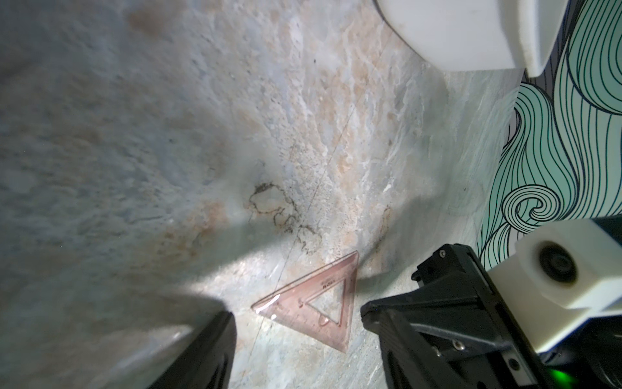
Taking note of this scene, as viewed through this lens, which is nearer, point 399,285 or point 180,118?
point 180,118

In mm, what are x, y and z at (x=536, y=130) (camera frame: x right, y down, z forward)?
(555, -153, 524)

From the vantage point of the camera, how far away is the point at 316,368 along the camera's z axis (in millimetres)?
160

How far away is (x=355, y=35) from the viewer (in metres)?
0.114

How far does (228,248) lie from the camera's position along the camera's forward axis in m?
0.092

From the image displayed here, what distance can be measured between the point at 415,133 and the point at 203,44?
0.172 meters

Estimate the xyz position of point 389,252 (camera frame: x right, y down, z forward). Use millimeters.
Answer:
(78, 48, 204)

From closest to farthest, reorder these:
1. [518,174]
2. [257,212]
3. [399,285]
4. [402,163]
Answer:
1. [257,212]
2. [402,163]
3. [399,285]
4. [518,174]

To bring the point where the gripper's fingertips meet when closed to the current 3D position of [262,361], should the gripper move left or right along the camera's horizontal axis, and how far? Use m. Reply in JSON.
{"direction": "left", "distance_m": 0.024}

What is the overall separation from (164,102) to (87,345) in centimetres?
7.3

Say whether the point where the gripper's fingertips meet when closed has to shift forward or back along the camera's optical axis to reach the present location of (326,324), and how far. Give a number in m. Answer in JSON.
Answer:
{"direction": "forward", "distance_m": 0.059}

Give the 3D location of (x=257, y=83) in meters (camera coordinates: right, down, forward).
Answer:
(-0.019, -0.042, 0.085)

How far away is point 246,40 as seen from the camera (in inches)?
3.10

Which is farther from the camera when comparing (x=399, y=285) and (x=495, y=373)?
(x=399, y=285)

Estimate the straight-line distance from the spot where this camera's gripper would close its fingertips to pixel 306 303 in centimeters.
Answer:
4.0

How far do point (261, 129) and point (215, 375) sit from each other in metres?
0.089

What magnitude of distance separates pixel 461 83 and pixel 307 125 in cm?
22.9

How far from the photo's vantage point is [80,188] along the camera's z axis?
0.058 metres

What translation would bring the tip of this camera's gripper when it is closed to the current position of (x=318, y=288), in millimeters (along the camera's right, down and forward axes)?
(8, 3, 43)

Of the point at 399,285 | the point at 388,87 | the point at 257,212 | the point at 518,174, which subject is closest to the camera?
the point at 257,212

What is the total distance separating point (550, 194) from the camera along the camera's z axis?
20.34 inches

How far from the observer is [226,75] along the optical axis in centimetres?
7.7

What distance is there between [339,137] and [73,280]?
0.384 feet

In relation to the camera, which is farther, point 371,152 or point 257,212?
point 371,152

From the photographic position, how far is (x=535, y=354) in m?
0.145

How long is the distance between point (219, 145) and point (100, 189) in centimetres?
3.6

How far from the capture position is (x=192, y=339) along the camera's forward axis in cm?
8.9
